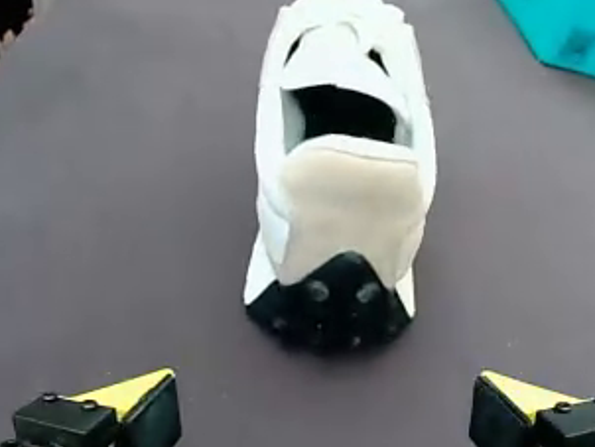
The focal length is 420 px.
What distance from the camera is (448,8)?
0.450 metres

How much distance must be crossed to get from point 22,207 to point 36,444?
255 mm

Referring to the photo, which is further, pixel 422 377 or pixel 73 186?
pixel 73 186

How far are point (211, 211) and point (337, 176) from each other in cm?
14.4

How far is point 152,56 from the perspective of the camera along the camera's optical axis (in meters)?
0.365

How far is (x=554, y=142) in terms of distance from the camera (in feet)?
1.051

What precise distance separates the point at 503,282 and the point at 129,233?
0.243 meters

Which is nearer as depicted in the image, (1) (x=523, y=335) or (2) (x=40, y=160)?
(1) (x=523, y=335)

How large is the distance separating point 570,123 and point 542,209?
0.454ft

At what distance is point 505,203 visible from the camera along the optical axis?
27.7cm

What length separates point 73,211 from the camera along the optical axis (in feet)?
0.858

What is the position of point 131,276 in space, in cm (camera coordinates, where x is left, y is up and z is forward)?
(10.2, -3.2, 23.7)

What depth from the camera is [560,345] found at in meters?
0.215

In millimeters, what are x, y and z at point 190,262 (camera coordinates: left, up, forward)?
(65, -23, 244)

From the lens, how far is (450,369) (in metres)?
0.210

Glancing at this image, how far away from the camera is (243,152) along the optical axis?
29.4cm

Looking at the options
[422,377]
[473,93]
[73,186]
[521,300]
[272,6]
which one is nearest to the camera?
[422,377]

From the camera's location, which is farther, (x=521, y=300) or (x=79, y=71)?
(x=79, y=71)

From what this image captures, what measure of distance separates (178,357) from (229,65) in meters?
0.259

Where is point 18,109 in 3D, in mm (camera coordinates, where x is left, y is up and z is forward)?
(271, 110, 325)

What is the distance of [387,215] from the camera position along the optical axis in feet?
0.481

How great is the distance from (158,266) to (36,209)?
0.380 ft

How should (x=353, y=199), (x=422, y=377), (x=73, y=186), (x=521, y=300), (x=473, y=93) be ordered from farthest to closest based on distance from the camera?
1. (x=473, y=93)
2. (x=73, y=186)
3. (x=521, y=300)
4. (x=422, y=377)
5. (x=353, y=199)
